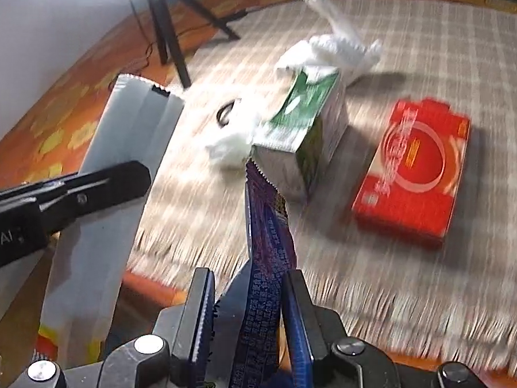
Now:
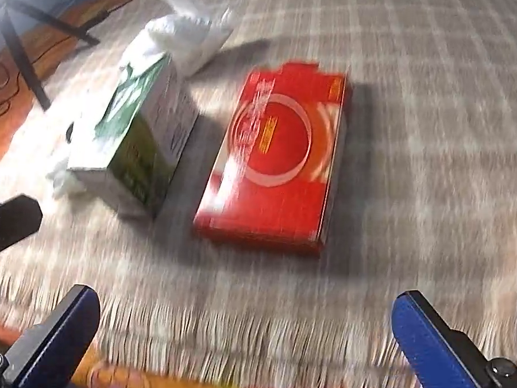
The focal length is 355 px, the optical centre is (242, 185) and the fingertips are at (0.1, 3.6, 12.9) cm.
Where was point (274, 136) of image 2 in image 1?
[417, 155]
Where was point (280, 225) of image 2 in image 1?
[419, 222]
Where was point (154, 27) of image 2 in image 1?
[318, 43]
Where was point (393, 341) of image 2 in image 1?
[481, 322]
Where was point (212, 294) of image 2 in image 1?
[352, 267]
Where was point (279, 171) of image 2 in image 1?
[421, 182]
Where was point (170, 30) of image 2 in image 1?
[333, 48]
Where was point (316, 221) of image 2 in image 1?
[445, 224]
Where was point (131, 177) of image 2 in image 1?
[306, 164]
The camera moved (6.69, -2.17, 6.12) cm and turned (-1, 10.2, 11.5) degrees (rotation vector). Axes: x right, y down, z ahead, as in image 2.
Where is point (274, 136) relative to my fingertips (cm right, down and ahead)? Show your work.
Same point in image 1: (417, 155)
Lens distortion: too large to triangulate
Depth ≈ 22.7 cm
Right of the camera = (x − centre x) × depth / focal length = (274 − 242) × 22.7 / 355 = 2.0 cm
Down from the camera = (y − centre y) × depth / focal length = (136 − 185) × 22.7 / 355 = -3.1 cm
From the fingertips = (right, down, depth) − fingertips = (2.0, -3.1, 22.7) − (0.1, 3.6, 12.9) = (1.9, -6.7, 9.8) cm
Is that point where the fingertips would close? no
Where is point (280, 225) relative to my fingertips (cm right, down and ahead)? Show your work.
Same point in image 1: (419, 222)
Lens distortion: too large to triangulate
Depth ≈ 19.1 cm
Right of the camera = (x − centre x) × depth / focal length = (280 − 242) × 19.1 / 355 = 2.0 cm
Down from the camera = (y − centre y) × depth / focal length = (225 − 185) × 19.1 / 355 = 2.2 cm
From the fingertips = (right, down, depth) − fingertips = (2.0, 2.2, 19.1) − (0.1, 3.6, 12.9) = (1.9, -1.4, 6.2) cm
Is that point where the fingertips would close? no
